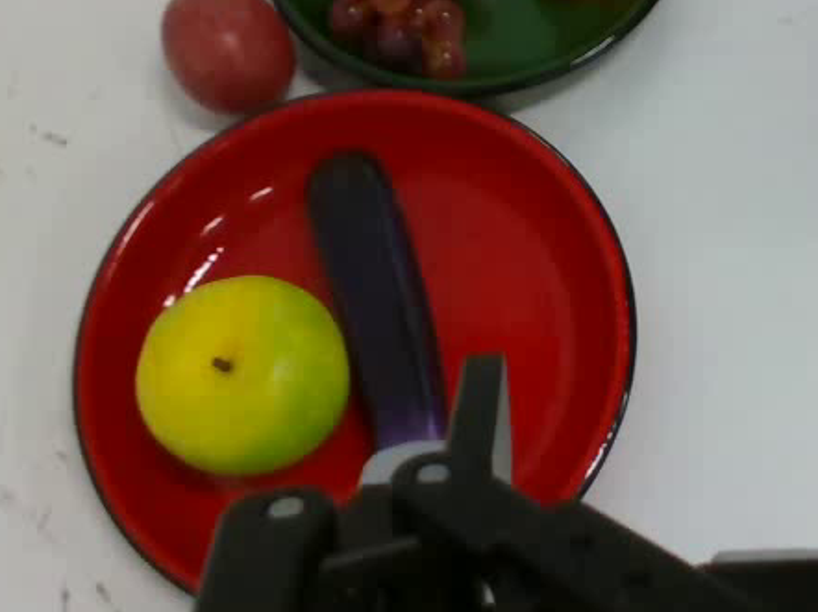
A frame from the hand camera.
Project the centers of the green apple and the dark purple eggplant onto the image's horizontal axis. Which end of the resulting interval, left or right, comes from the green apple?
left

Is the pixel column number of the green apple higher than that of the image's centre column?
no

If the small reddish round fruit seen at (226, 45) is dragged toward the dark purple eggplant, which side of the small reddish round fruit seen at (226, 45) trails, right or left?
left

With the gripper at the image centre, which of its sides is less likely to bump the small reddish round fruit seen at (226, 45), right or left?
right

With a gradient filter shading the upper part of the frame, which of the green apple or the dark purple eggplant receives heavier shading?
the dark purple eggplant

